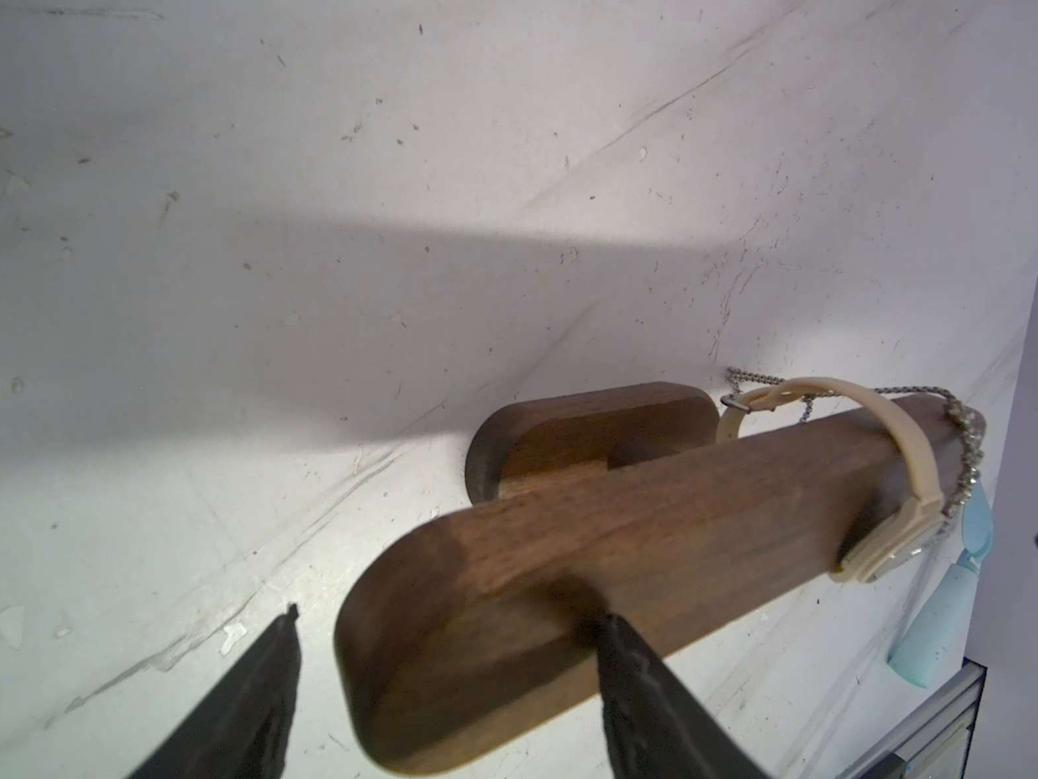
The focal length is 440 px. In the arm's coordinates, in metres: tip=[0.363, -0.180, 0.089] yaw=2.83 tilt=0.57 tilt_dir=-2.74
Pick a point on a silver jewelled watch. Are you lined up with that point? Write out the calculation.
Silver jewelled watch: pixel (967, 445)
Going straight down, the gripper lands at: (454, 640)
Gap right in the image ≈ 0.199 m
Gap up in the image ≈ 0.023 m
Image right, in the arm's axes = (cos(yaw), sin(yaw)) = (cos(2.83), sin(2.83)) = (-0.952, 0.307)
Image up, in the arm's axes = (-sin(yaw), cos(yaw)) = (-0.307, -0.952)
Move = gap right · image right + gap up · image up = 0.199 · (-0.952, 0.307) + 0.023 · (-0.307, -0.952) = (-0.197, 0.039) m
Target = tip + move = (0.363, -0.180) + (-0.197, 0.039) = (0.166, -0.141) m
Length of the move = √((-0.197)² + 0.039²) = 0.201 m
Lined up (within 0.02 m)? 0.201 ≥ 0.02, so no
